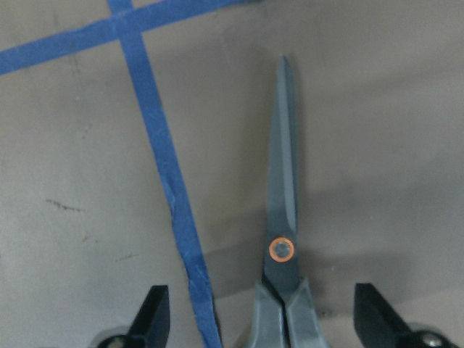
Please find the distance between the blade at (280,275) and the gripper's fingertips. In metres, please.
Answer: 0.019 metres
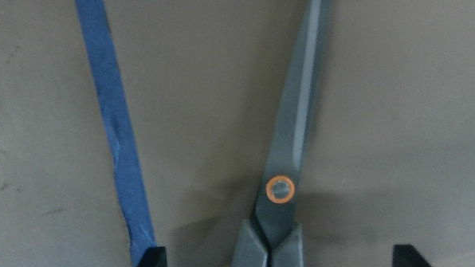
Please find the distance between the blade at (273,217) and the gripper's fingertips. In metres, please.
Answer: 0.027 metres
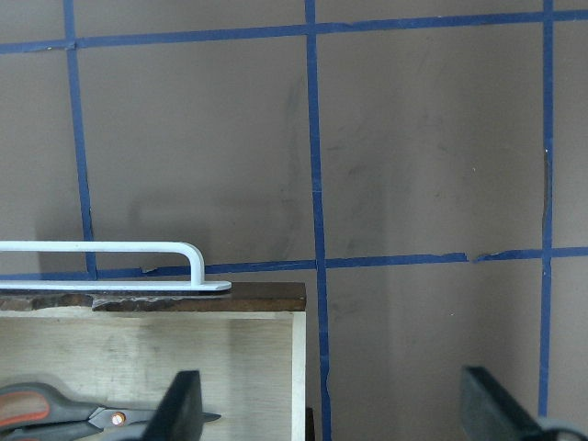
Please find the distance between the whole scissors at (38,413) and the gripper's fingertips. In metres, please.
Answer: 0.301 metres
